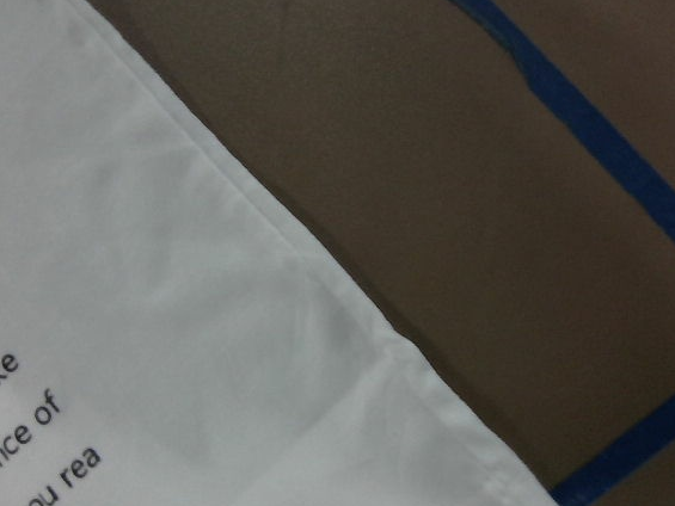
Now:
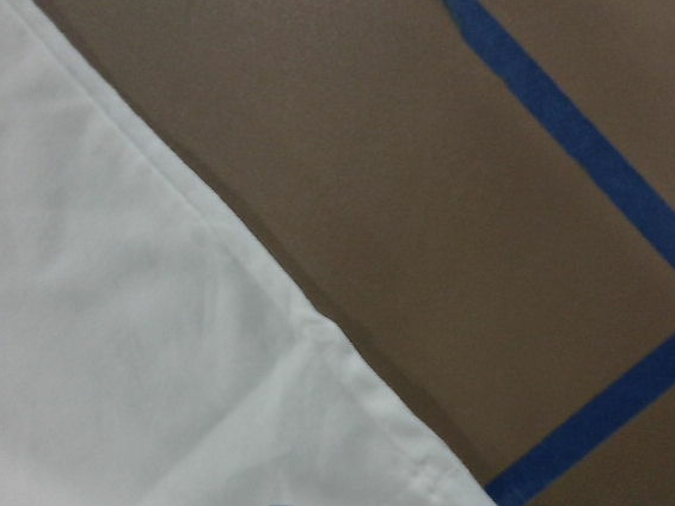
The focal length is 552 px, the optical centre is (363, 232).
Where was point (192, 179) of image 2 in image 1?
[284, 214]
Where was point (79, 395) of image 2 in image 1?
[183, 405]
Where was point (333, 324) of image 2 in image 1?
[412, 343]
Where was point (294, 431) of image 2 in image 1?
[376, 439]
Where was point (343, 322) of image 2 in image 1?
[420, 342]
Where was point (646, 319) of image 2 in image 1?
out of view
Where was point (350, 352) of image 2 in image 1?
[427, 370]
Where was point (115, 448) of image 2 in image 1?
[215, 452]
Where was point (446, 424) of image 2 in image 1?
[514, 434]
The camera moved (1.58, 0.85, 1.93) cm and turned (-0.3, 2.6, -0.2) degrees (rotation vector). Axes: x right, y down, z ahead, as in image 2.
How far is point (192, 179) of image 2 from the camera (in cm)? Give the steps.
Match in image 1: (284, 214)
Lens distortion: small
Without the rotation = (284, 214) rotated by (0.3, -2.6, 0.2) degrees = (258, 211)
Parallax in x = 258 - 192 = 66 px
Pixels from centre = 258 - 363 = -105 px
Depth = (focal length · move right - pixels from centre · move ahead) / parallax = (552 · 1.58 - (-105) · 1.93) / 66 = (872.16 - (-202.65)) / 66 = 1074.81 / 66 = 16.3 cm
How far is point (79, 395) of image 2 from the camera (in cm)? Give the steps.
Match in image 1: (183, 405)
Lens distortion: small
Without the rotation = (183, 405) rotated by (0.3, -2.6, 0.2) degrees = (155, 404)
Parallax in x = 155 - 79 = 76 px
Pixels from centre = 155 - 363 = -208 px
Depth = (focal length · move right - pixels from centre · move ahead) / parallax = (552 · 1.58 - (-208) · 1.93) / 76 = (872.16 - (-401.44)) / 76 = 1273.6 / 76 = 16.8 cm
